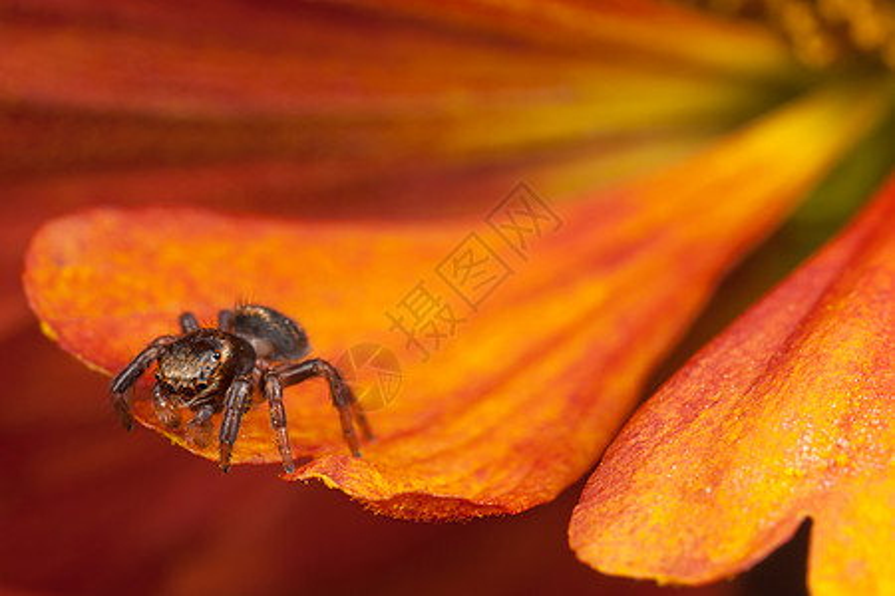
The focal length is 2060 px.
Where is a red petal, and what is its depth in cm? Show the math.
Position in the image: (498, 350)
Endpoints: (62, 344), (862, 124)
Apparent span = √((862 - 62)² + (344 - 124)²) = 830 px
Real span ≈ 2.1 cm
Depth = focal length × real span / apparent span = 2060 × 2.1 / 830 = 5.2 cm
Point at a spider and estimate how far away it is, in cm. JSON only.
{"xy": [233, 378], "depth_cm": 5.2}
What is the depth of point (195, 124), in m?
0.063
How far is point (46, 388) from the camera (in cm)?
6.2
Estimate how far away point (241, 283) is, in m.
0.053
